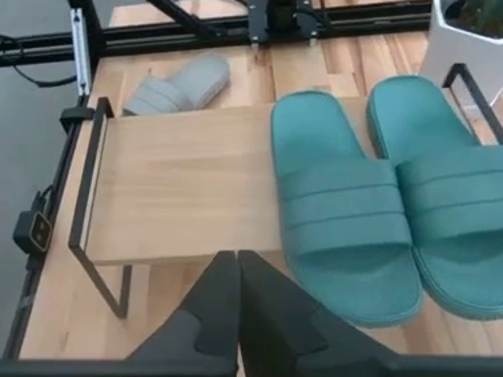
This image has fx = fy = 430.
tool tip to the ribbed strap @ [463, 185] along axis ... 0.227m
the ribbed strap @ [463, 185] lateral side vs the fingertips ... right
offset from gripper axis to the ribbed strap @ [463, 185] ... right 0.202m and down 0.060m
